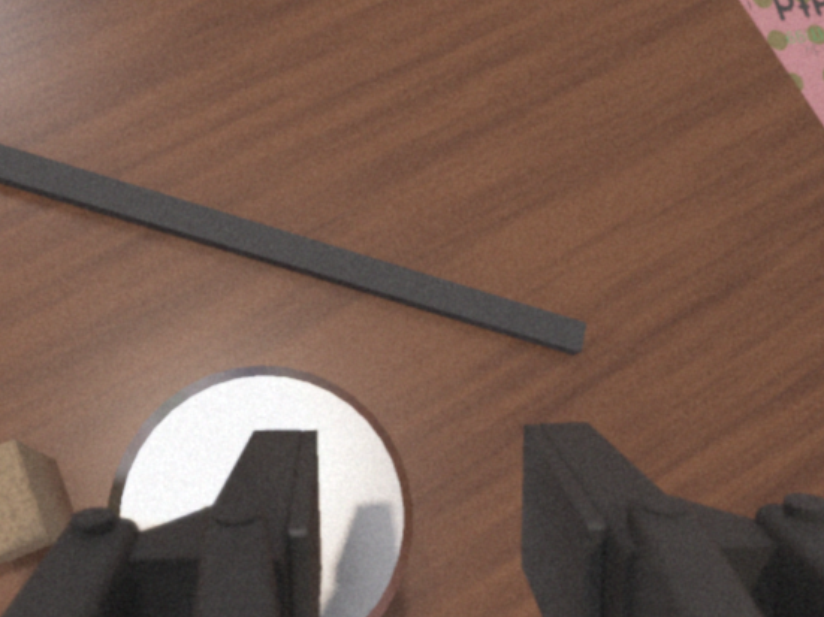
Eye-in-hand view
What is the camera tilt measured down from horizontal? 70 degrees
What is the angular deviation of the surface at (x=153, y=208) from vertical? 90 degrees
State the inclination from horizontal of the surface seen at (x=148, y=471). 0 degrees
